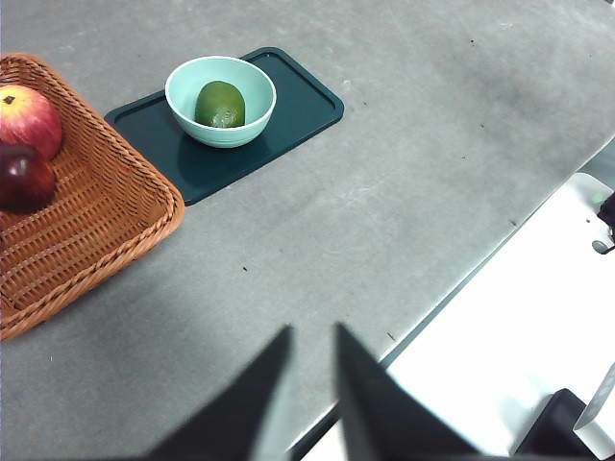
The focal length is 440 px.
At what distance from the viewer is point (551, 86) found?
2.214 ft

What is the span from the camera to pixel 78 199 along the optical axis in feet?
1.451

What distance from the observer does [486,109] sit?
625 millimetres

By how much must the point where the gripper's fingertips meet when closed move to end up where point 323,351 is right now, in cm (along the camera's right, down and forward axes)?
(0.7, 8.3, 28.1)

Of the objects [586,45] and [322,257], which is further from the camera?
[586,45]

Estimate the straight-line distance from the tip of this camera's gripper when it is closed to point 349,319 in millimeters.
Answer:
309

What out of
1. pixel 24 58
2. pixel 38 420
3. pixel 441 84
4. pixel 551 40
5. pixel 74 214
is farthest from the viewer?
pixel 551 40

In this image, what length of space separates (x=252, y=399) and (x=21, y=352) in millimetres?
375

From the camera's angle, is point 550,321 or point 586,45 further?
point 586,45

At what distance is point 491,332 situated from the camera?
438mm

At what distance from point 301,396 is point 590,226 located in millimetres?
404

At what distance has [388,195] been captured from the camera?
0.516 meters

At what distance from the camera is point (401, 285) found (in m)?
0.453

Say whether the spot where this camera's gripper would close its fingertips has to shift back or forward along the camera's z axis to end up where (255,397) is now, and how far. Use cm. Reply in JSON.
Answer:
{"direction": "back", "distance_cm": 4.0}

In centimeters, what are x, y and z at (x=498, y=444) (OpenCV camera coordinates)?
(15.9, 18.6, 38.1)

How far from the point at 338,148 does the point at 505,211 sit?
0.216 meters

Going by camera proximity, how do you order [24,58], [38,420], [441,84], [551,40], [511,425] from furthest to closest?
[551,40] → [441,84] → [24,58] → [511,425] → [38,420]

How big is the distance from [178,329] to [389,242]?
0.235m

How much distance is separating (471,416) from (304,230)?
0.238m

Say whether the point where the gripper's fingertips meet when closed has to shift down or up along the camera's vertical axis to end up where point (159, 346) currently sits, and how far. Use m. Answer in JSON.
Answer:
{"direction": "down", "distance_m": 0.072}

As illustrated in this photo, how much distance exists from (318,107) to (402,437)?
1.786 feet

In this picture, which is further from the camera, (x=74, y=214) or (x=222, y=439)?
(x=74, y=214)

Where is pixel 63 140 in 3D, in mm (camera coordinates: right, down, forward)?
(-271, -98, 474)

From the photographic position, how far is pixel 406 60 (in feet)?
2.168

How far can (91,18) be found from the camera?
2.013 feet

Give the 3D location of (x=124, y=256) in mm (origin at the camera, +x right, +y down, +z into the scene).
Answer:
(-156, 21, 360)

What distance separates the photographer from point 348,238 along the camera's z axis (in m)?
0.475
